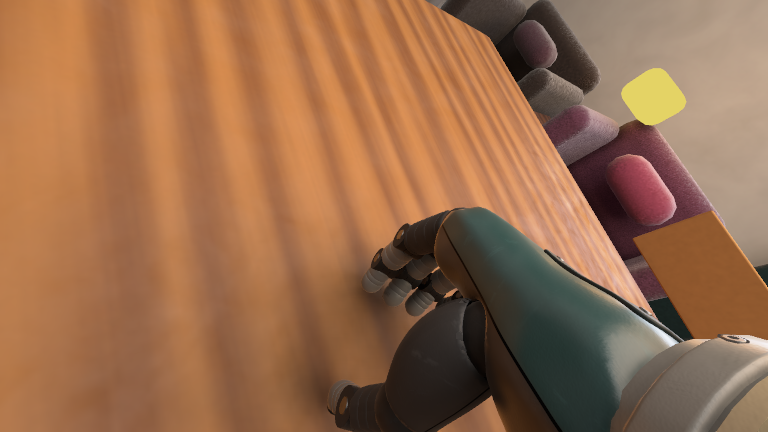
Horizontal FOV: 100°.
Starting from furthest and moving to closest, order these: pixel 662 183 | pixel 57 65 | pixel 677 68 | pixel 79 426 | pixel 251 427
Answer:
pixel 677 68 → pixel 662 183 → pixel 57 65 → pixel 251 427 → pixel 79 426

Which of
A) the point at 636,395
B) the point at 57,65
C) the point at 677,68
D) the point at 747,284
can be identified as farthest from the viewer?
the point at 677,68

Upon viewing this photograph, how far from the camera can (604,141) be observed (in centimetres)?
166.7

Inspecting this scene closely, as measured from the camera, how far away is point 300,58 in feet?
0.948

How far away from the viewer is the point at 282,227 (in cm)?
20.3

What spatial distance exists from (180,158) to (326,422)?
0.165 metres

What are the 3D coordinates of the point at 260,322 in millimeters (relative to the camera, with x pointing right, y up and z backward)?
(-65, -56, -170)

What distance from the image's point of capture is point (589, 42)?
8.819ft

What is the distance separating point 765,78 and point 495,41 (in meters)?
1.668

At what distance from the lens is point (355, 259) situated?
0.738 ft

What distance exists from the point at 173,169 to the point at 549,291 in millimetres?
192

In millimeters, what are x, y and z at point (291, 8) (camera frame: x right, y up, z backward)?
(-90, 203, -316)

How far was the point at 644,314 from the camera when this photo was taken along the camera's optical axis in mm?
72

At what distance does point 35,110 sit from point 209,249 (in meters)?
0.101

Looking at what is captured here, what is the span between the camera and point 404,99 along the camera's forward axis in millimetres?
366

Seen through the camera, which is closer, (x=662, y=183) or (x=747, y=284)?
(x=747, y=284)

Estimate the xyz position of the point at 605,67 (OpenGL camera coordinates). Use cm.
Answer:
(179.6, 120.4, -262.0)

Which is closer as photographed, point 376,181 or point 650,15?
point 376,181

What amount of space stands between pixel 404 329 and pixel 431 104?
0.929ft

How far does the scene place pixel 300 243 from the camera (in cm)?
20.5

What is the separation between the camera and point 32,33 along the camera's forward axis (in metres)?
0.168

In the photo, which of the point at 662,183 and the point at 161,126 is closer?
the point at 161,126

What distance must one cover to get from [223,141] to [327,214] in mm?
81
